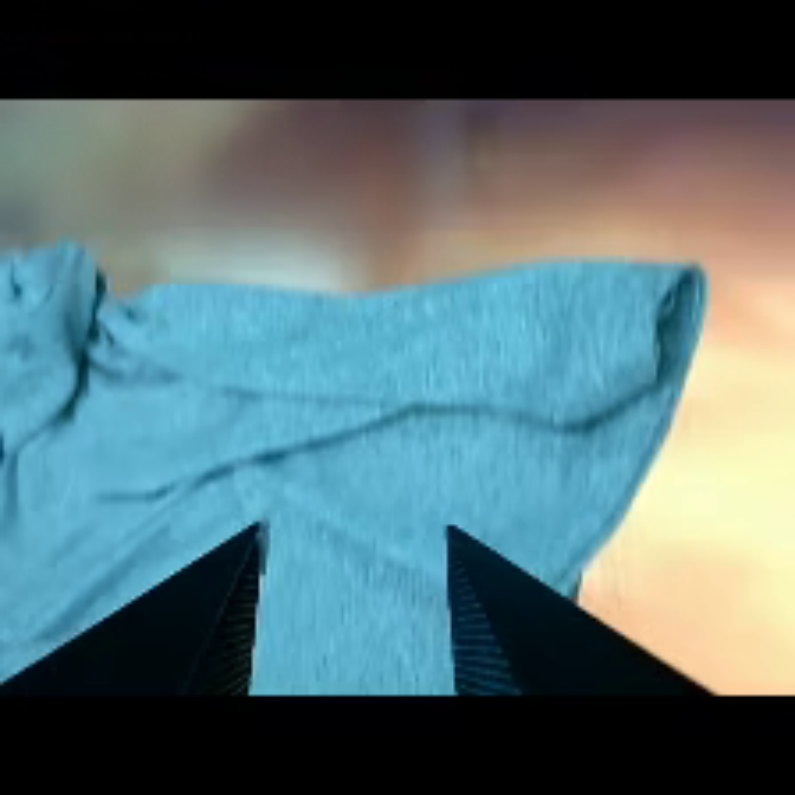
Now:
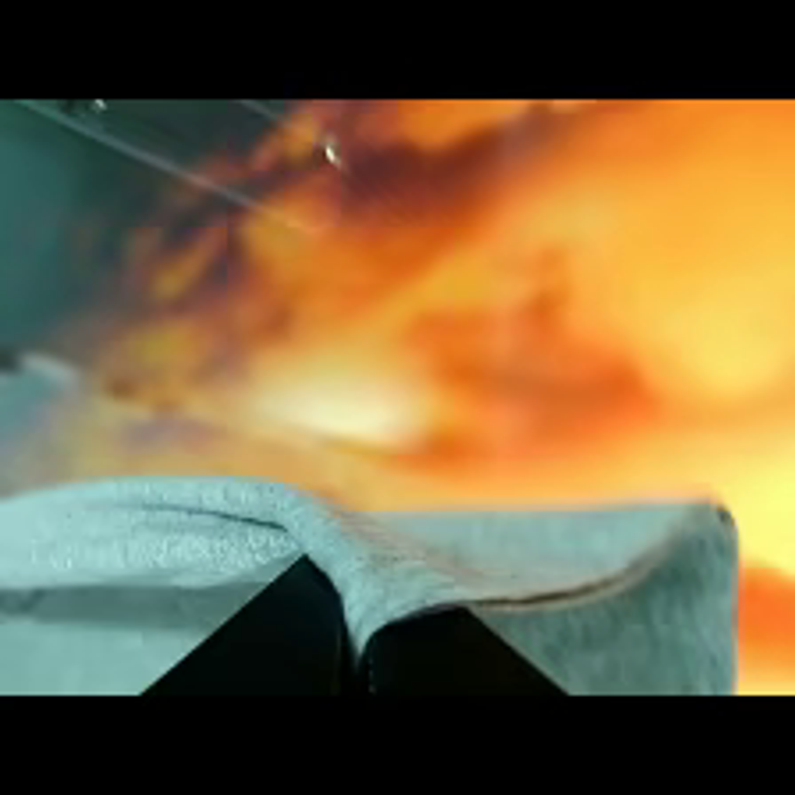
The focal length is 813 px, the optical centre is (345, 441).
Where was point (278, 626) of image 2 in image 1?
on the gripper
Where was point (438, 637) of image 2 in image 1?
on the gripper
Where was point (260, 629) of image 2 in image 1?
on the gripper
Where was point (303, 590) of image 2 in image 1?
on the gripper
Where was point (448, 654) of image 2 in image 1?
on the gripper
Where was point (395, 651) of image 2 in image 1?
on the gripper
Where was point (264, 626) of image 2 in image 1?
on the gripper
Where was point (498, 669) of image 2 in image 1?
on the gripper
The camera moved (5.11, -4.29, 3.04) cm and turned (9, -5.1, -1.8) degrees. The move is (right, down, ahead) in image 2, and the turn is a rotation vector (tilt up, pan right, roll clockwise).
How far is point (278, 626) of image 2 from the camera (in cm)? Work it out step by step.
Same point in image 1: it moves with the camera, so can't triangulate
Depth ≈ 11.7 cm
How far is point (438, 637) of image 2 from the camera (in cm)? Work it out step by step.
Same point in image 1: it moves with the camera, so can't triangulate
Depth ≈ 11.5 cm
